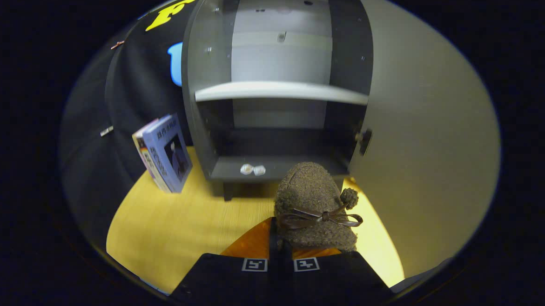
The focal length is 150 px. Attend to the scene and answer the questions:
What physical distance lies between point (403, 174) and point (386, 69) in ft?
0.676

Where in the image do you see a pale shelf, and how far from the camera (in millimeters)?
(280, 92), 216 millimeters

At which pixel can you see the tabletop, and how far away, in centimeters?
(175, 229), 27.8 centimeters

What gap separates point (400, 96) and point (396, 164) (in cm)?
12.4

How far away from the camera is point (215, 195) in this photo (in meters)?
0.402

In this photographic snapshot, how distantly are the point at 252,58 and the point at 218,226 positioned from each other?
1.850 ft

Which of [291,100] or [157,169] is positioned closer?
[157,169]

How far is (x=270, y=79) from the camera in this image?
0.456 m

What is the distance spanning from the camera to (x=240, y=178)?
0.983 feet

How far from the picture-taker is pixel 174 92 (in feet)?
1.575

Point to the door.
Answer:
(421, 136)

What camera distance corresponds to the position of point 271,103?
49.9 cm

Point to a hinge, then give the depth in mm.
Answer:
(364,140), 266 mm

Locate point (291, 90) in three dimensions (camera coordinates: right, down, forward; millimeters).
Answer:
(27, -109, 215)

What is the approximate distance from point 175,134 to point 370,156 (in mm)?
514

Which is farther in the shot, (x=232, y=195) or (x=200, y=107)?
(x=232, y=195)

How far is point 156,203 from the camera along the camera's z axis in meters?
0.340

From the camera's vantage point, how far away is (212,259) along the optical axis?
62 millimetres

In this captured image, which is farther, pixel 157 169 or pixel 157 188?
pixel 157 188

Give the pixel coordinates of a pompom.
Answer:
(349, 198)

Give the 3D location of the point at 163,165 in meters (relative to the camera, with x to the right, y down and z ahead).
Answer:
(-0.293, 0.035, 0.331)

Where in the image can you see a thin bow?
(319, 217)

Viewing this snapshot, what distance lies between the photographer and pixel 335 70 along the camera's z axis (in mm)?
389
